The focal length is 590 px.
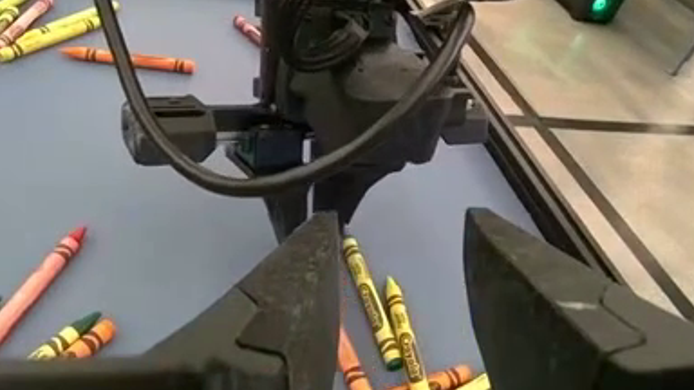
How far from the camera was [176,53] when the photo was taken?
44.2cm

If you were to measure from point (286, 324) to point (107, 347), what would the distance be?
8.95 inches

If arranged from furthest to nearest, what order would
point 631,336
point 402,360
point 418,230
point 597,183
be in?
1. point 597,183
2. point 418,230
3. point 402,360
4. point 631,336

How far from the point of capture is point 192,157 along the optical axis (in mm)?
240

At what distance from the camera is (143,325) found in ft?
0.911

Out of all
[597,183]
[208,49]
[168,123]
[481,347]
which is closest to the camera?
[481,347]

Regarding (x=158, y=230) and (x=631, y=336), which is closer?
(x=631, y=336)

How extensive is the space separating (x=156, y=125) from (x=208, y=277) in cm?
10.7

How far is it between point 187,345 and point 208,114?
0.193 m

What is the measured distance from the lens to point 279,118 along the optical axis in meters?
0.269

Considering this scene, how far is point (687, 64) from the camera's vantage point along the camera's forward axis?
3.108 m

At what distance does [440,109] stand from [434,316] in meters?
0.138

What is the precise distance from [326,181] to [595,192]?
1.895 m

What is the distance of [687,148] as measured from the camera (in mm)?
2389

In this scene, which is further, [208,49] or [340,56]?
[208,49]

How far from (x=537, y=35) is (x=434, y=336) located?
2.837m

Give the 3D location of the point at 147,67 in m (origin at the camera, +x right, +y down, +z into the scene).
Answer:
(-0.144, -0.092, 0.419)

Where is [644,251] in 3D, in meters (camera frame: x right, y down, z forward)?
(0.905, 0.171, 1.816)

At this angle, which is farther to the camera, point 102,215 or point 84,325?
point 102,215

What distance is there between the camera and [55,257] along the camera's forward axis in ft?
0.925

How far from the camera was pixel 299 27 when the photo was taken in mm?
240

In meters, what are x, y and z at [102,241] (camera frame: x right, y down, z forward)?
(-0.126, 0.023, 0.304)

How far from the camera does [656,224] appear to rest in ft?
6.367
